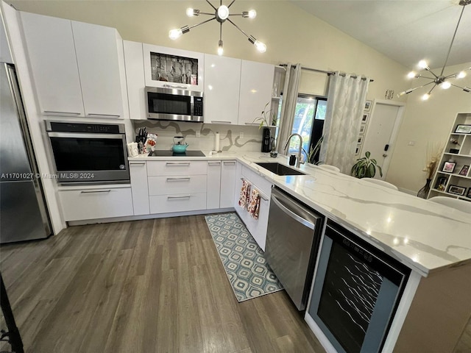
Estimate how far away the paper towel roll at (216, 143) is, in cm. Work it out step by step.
Endpoints: (217, 131), (216, 152)
Real size ≈ 31.7 cm
Size in pixels = √((217 − 216)² + (152 − 131)²) = 21 px
Focal length ≈ 190 px
Distance from the camera = focal length × real size / size in pixels = 190 × 31.7 / 21 = 286.8 cm
